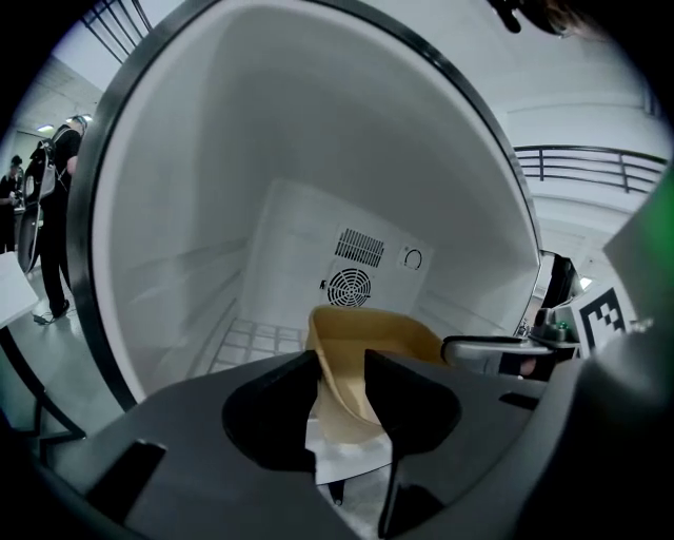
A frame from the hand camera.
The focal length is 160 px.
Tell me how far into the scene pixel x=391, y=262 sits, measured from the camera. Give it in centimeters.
29.7

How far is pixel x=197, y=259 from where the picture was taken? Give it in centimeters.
7.8

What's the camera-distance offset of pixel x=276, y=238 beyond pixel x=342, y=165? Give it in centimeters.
7.2

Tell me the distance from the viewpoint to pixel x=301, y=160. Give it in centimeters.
15.4

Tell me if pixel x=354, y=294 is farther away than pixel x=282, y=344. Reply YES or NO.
YES

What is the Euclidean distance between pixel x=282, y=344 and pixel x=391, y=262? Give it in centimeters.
23.5

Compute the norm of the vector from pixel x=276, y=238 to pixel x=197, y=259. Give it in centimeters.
15.3

